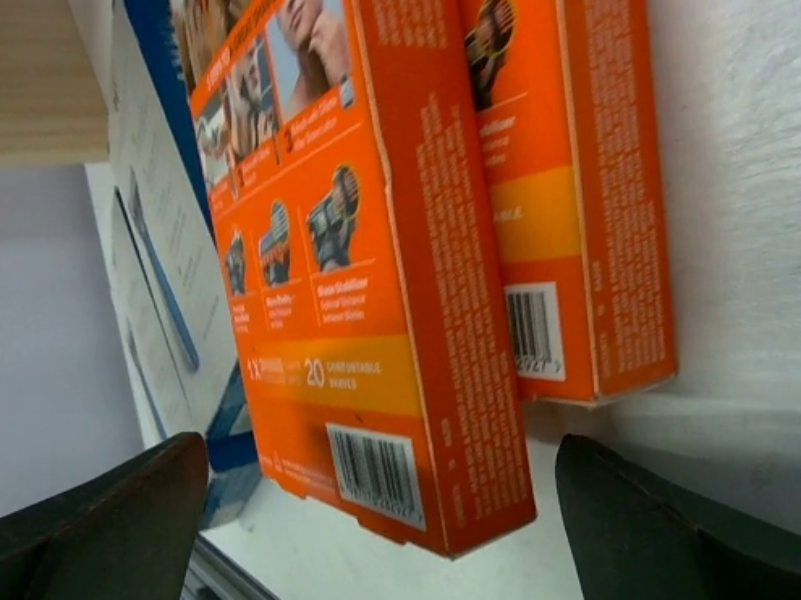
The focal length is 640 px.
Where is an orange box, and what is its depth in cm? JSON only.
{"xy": [557, 55], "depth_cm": 10.5}
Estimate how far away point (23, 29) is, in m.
0.515
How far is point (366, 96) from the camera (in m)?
0.108
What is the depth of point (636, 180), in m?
0.114
